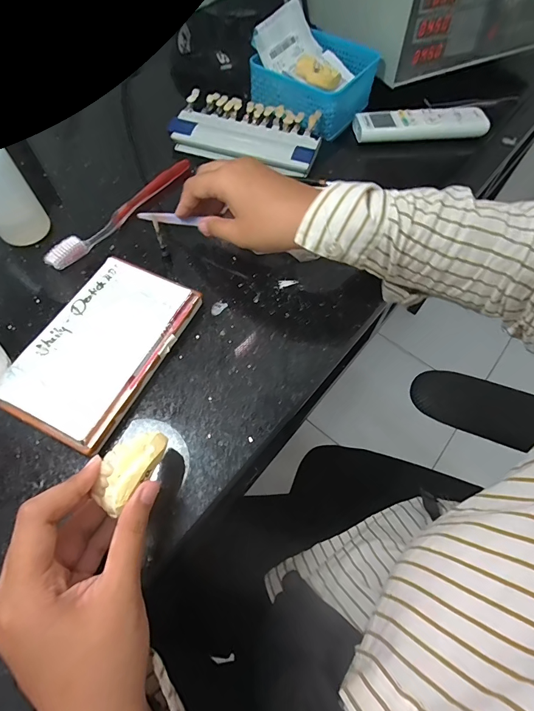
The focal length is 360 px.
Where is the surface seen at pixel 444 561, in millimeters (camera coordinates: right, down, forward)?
(102, 119, 206)

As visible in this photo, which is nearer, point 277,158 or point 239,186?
point 239,186

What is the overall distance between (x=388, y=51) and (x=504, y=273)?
0.40 m

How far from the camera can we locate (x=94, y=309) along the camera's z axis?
29.5 cm

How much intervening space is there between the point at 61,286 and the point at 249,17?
40.7 centimetres

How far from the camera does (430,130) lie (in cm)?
46.6

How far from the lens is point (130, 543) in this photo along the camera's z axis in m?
0.19

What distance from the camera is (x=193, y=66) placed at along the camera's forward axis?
48.9cm

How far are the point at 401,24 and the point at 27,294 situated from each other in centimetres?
53.3

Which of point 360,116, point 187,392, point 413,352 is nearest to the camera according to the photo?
point 187,392

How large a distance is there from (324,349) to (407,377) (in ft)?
3.28

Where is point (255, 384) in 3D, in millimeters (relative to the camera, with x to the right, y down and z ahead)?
(-9, 24, 289)

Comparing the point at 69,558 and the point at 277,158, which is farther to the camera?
the point at 277,158

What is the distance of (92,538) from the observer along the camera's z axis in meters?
0.22

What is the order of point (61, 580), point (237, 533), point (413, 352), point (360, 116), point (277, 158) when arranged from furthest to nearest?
point (413, 352) → point (237, 533) → point (360, 116) → point (277, 158) → point (61, 580)

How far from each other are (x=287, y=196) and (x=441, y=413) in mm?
307

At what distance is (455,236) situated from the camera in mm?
259

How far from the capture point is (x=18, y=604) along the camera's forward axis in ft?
0.52

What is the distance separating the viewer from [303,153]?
398 mm

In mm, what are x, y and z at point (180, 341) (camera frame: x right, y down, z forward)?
(-74, -12, 305)

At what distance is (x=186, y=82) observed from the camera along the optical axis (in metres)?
0.51

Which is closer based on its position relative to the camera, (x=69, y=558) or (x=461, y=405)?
(x=69, y=558)

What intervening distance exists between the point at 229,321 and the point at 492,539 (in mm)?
236
